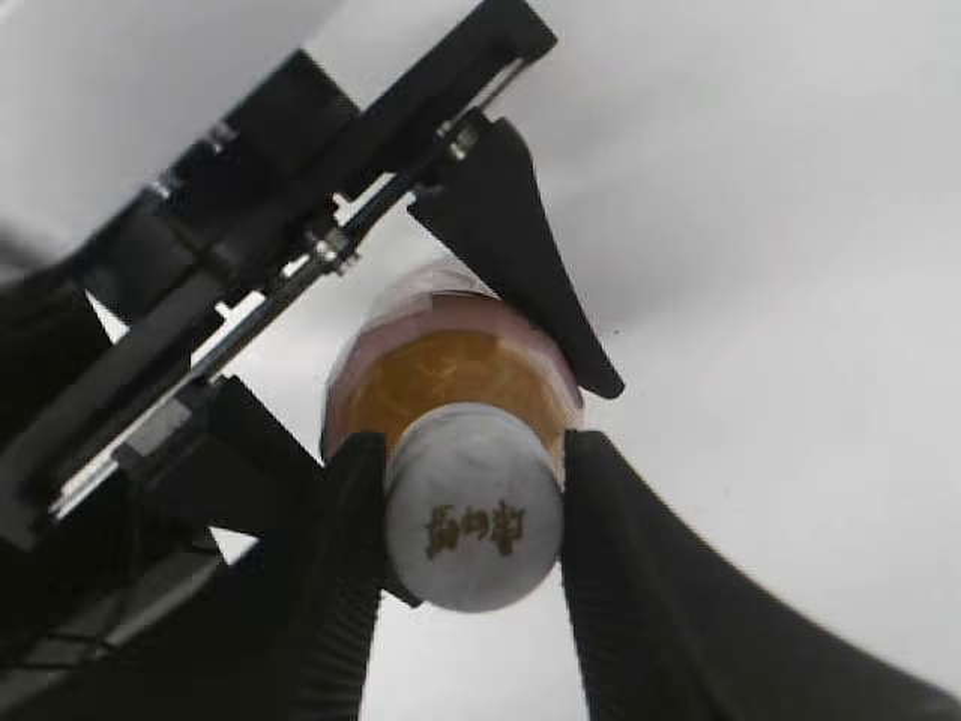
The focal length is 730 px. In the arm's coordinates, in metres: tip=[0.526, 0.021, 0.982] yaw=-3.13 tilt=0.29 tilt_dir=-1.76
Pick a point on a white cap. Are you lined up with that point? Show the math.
White cap: pixel (473, 524)
Where the gripper would land: (476, 487)
Offset right in the image ≈ -0.001 m
Offset up in the image ≈ -0.003 m
Image right, in the arm's axes = (cos(yaw), sin(yaw)) = (cos(-3.13), sin(-3.13)) = (-1.000, -0.012)
Image up, in the arm's axes = (-sin(yaw), cos(yaw)) = (0.012, -1.000)
Move = offset right × image right + offset up × image up = -0.001 × (-1.000, -0.012) + (-0.003) × (0.012, -1.000) = (0.001, 0.003) m
Goal = tip + move = (0.526, 0.021) + (0.001, 0.003) = (0.527, 0.024) m
Length of the move = √(0.001² + 0.003²) = 0.003 m
Lined up (within 0.02 m)? 0.003 < 0.02, so yes
